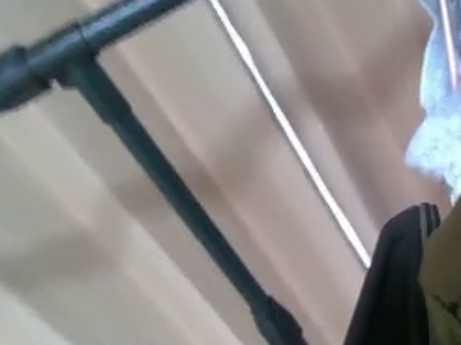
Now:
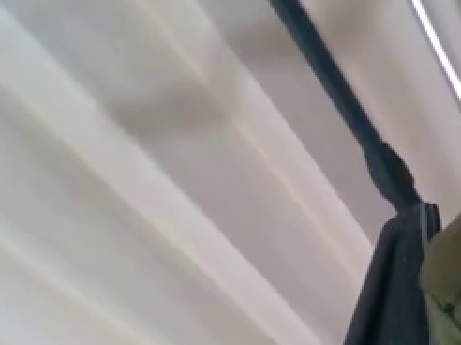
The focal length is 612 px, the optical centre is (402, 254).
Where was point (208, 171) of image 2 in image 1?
[95, 317]
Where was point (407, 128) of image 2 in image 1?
[299, 262]
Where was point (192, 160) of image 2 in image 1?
[76, 307]
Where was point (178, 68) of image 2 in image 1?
[62, 220]
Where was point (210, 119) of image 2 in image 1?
[96, 266]
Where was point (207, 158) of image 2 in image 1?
[93, 304]
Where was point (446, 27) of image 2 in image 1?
[330, 171]
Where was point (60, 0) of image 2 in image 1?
out of view
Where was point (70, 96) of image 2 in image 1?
out of view
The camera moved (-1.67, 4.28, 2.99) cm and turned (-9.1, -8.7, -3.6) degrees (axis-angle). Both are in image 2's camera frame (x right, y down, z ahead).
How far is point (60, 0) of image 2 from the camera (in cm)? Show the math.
Match in image 1: out of view, so can't triangulate
Depth ≈ 65.0 cm
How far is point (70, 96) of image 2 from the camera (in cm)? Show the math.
Match in image 1: out of view, so can't triangulate
Depth ≈ 72.3 cm
